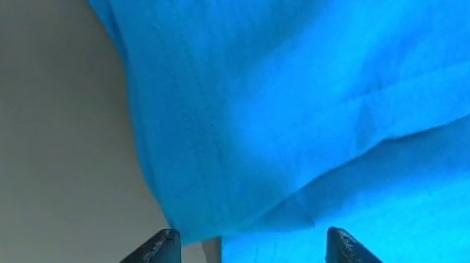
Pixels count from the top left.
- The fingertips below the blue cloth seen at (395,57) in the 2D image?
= yes
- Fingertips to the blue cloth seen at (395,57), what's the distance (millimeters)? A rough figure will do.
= 81
